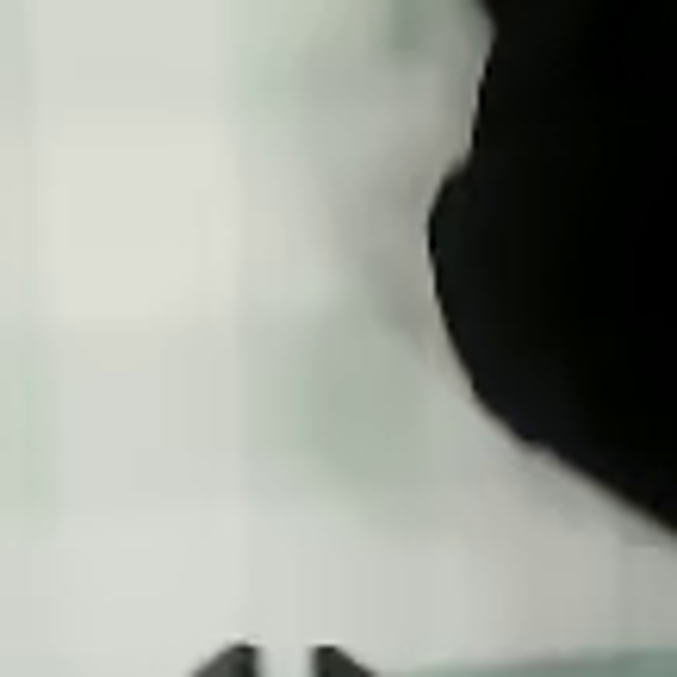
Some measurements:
**Question:** Tell me if the spot at pixel column 599, row 481 is nearer to the camera than 500 millimeters.
**Answer:** Yes

**Question:** So how far is the spot at pixel column 177, row 232 from the spot at pixel column 394, row 77? In millimetres, please.
**Answer:** 56 millimeters

**Question:** Given 130 millimeters, is the spot at pixel column 394, row 77 nearer the camera than that?
**Answer:** No

